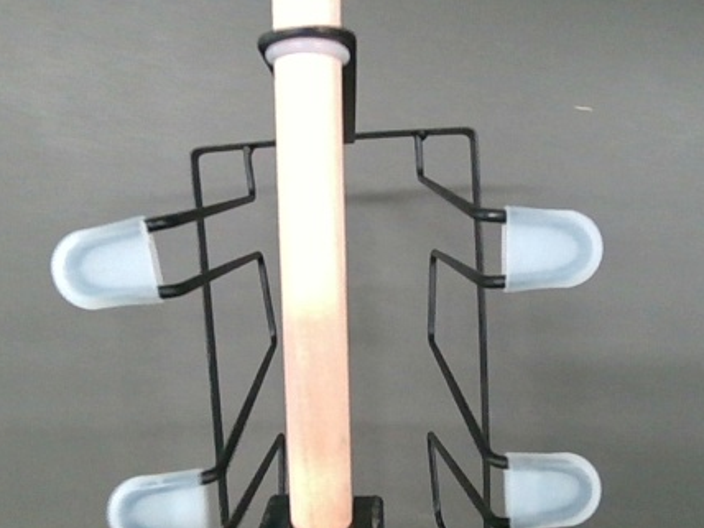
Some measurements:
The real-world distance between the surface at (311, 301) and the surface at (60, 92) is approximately 13.1 inches.
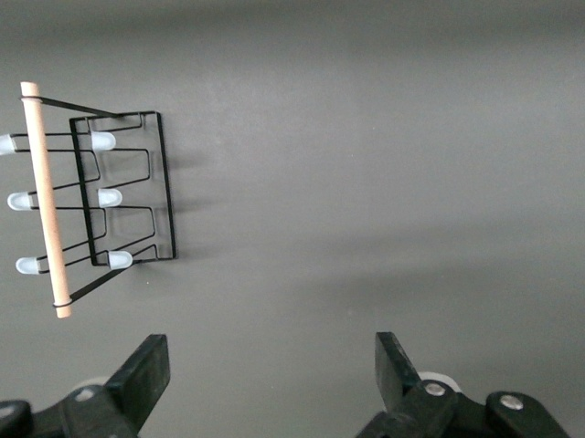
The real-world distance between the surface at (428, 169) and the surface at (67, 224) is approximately 22.3 inches.
